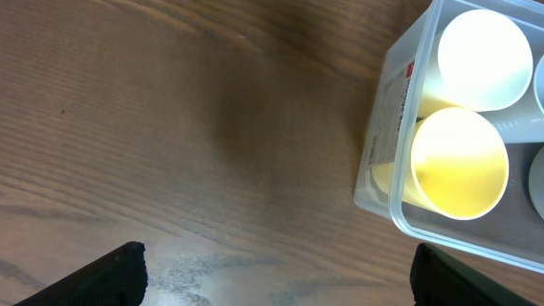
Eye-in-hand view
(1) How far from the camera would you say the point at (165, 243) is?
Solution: I'd estimate 26.7 cm.
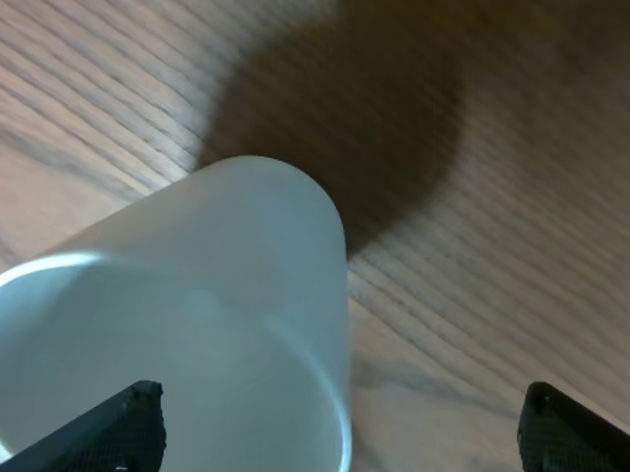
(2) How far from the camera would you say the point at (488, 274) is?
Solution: I'd estimate 15.7 cm.
